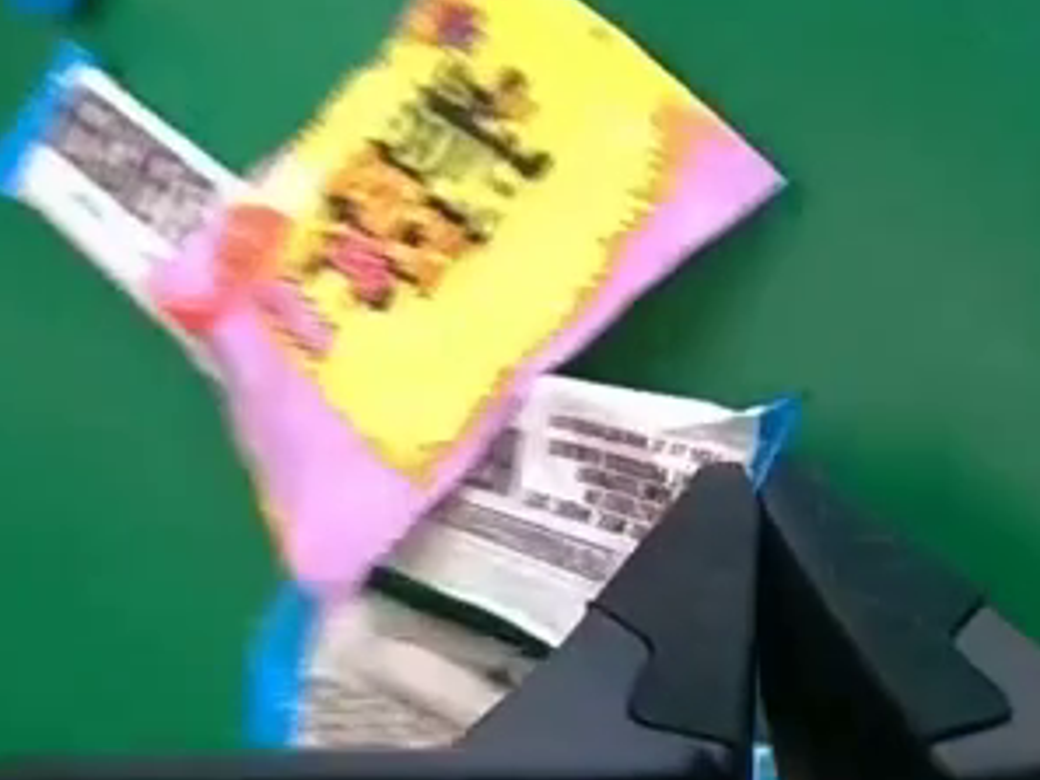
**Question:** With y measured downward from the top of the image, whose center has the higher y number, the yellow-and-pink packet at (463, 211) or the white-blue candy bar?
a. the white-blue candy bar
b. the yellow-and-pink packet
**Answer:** a

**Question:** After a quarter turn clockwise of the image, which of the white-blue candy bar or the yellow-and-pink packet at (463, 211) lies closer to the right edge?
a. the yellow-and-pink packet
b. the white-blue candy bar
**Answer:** a

